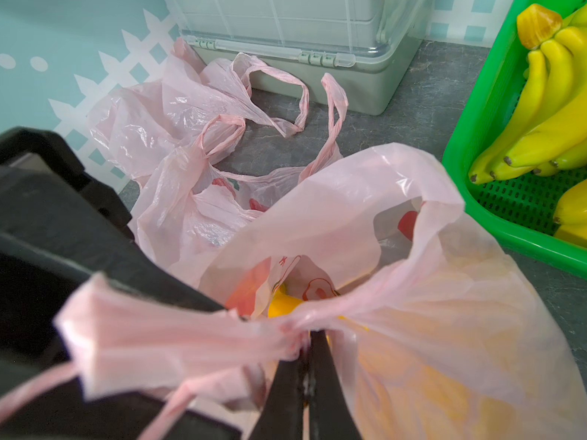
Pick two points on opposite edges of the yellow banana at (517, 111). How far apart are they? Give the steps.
Actual size ≈ 15.7 cm
Opposite edges: (481, 183), (544, 60)
Size in the image = √((544 − 481)² + (183 − 60)²) = 138 px
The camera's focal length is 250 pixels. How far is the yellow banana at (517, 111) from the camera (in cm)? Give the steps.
Distance from the camera = focal length × actual size / size in the image = 250 × 15.7 / 138 = 28.4 cm
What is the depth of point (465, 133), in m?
0.254
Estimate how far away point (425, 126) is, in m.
0.378
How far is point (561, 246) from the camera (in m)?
0.192
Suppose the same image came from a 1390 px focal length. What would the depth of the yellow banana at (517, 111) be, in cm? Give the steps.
Distance from the camera = focal length × actual size / size in the image = 1390 × 15.7 / 138 = 158.1 cm
